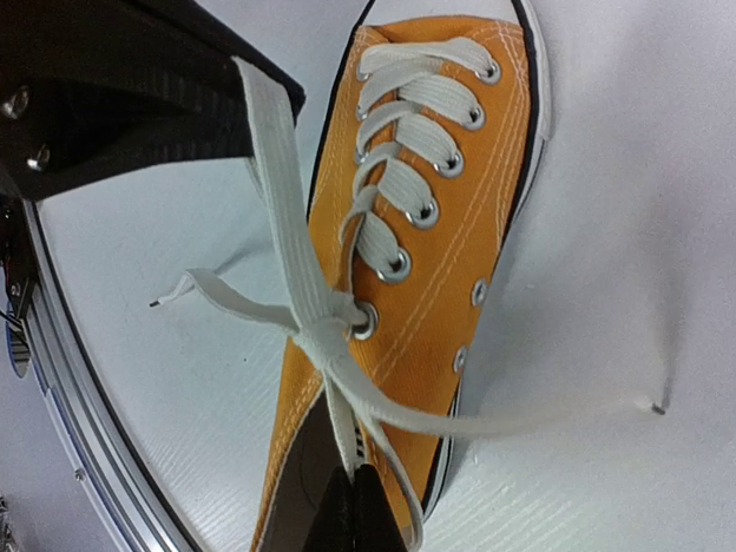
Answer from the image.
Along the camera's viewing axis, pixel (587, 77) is 13.7 centimeters out.
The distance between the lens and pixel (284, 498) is 11.8 centimeters.
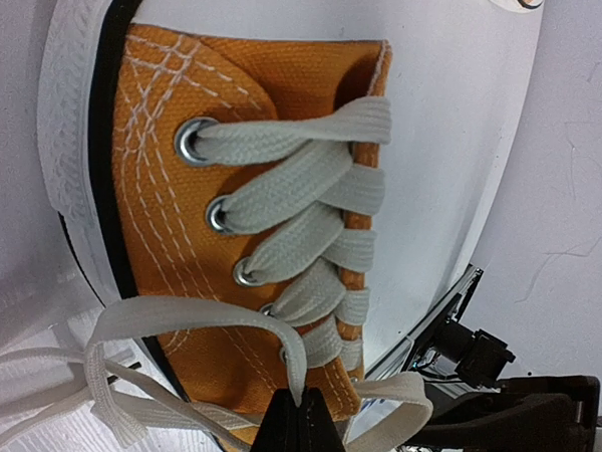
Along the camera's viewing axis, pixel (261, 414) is 10.6 centimeters out.
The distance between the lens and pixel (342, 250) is 8.1 centimeters.
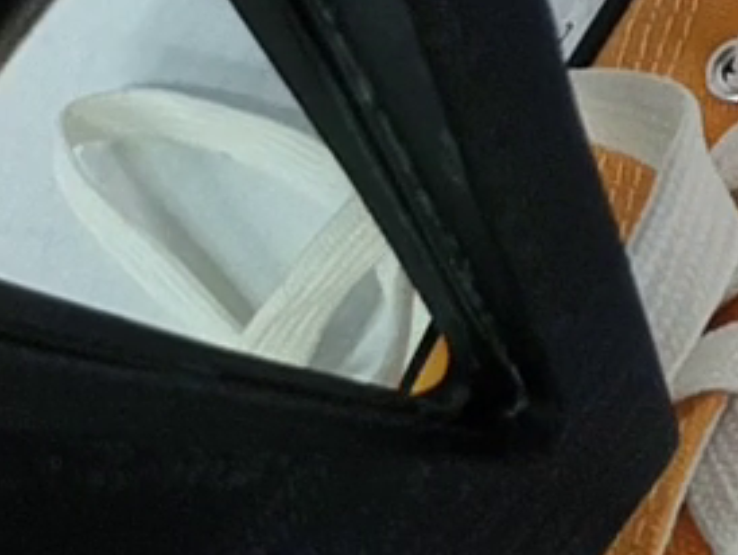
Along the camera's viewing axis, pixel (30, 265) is 18.6 centimeters out.
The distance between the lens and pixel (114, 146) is 18.5 centimeters.
